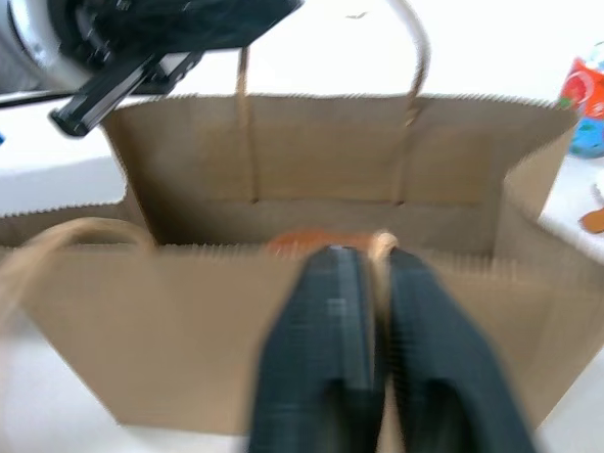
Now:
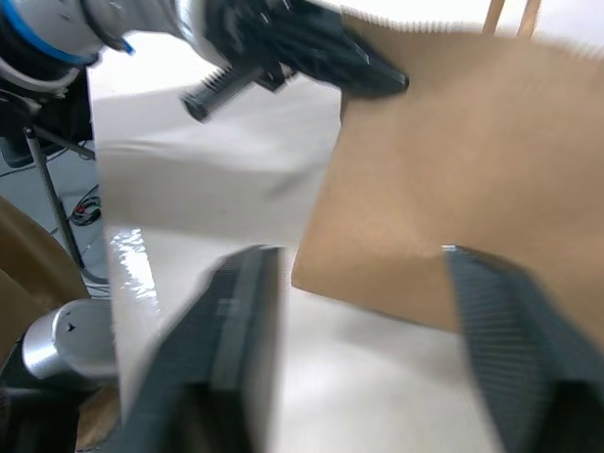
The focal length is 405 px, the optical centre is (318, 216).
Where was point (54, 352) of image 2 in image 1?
out of view
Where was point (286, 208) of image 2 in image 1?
hidden
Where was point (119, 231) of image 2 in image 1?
out of view
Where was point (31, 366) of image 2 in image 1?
out of view
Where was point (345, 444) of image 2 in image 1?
out of view
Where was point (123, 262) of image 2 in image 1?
out of view
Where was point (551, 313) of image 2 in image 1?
on the gripper
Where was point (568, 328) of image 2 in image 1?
on the gripper
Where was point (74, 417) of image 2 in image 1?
out of view
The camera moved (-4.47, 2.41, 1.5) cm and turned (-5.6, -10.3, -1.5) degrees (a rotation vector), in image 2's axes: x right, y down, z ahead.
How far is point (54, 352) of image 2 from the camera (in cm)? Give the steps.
Match in image 1: out of view, so can't triangulate
Depth by eye ≈ 33.9 cm
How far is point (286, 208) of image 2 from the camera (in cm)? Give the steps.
Match in image 1: hidden, so can't triangulate
Depth by eye ≈ 27.5 cm
